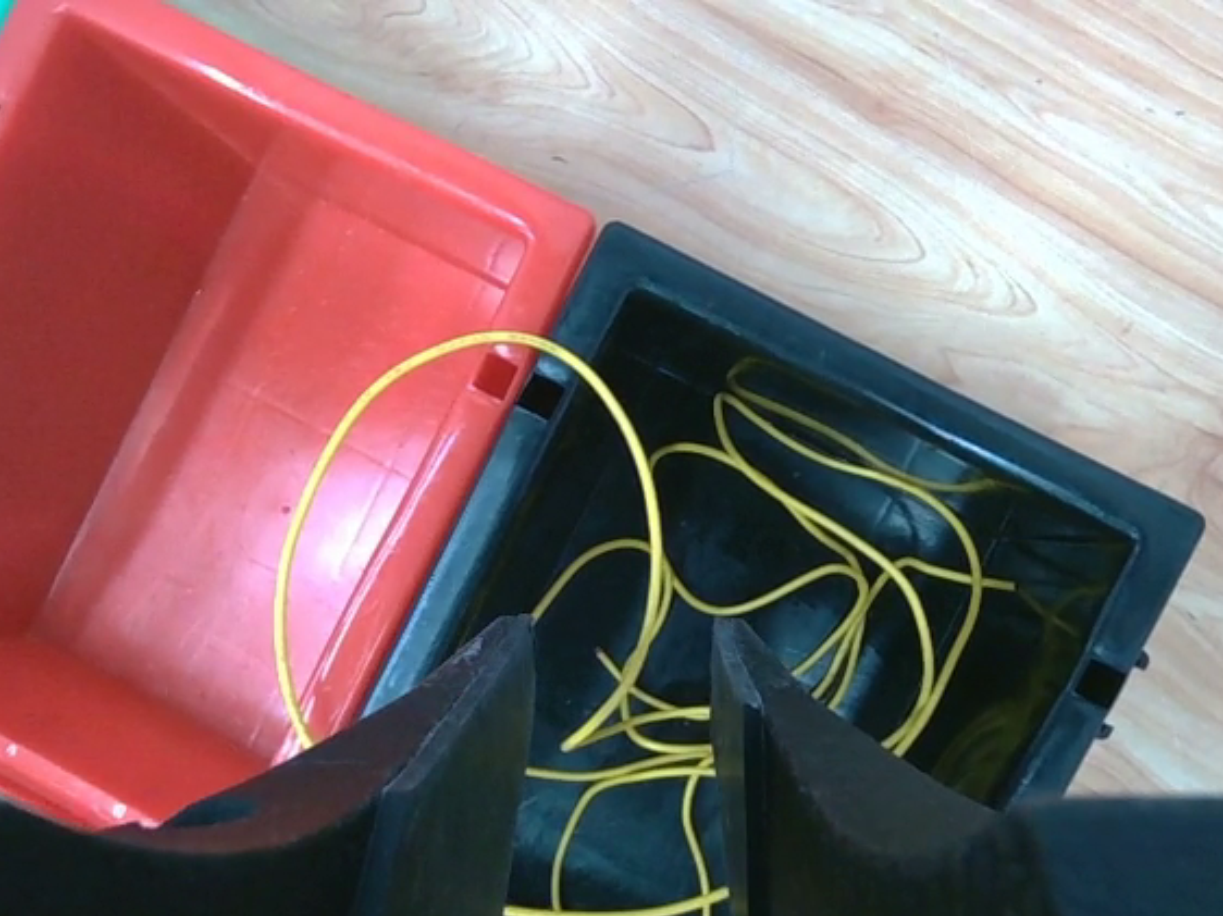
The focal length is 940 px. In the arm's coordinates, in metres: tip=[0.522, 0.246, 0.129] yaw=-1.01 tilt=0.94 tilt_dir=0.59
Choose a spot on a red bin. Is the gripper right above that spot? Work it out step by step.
Red bin: at (194, 244)
Going straight down, the gripper lands at: (651, 620)
Error right in the picture ≈ -0.119 m
Error up in the picture ≈ 0.097 m
Picture right, in the arm's axes = (cos(yaw), sin(yaw)) = (cos(-1.01), sin(-1.01)) = (0.532, -0.847)
Picture up, in the arm's axes = (-sin(yaw), cos(yaw)) = (0.847, 0.532)
Move = error right · picture right + error up · picture up = -0.119 · (0.532, -0.847) + 0.097 · (0.847, 0.532) = (0.019, 0.152) m
Goal = tip + move = (0.522, 0.246) + (0.019, 0.152) = (0.541, 0.398) m
Distance to move = √(0.019² + 0.152²) = 0.153 m
Lined up (within 0.02 m)? 0.153 ≥ 0.02, so no
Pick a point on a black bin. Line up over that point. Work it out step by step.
Black bin: at (1084, 538)
Going straight down, the gripper lands at: (651, 620)
Error right in the picture ≈ 0.085 m
Error up in the picture ≈ 0.016 m
Picture right, in the arm's axes = (cos(yaw), sin(yaw)) = (cos(-1.01), sin(-1.01)) = (0.532, -0.847)
Picture up, in the arm's axes = (-sin(yaw), cos(yaw)) = (0.847, 0.532)
Move = error right · picture right + error up · picture up = 0.085 · (0.532, -0.847) + 0.016 · (0.847, 0.532) = (0.059, -0.063) m
Goal = tip + move = (0.522, 0.246) + (0.059, -0.063) = (0.581, 0.183) m
Distance to move = √(0.059² + (-0.063)²) = 0.086 m
Lined up to begin with (within 0.02 m)? 0.086 ≥ 0.02, so no
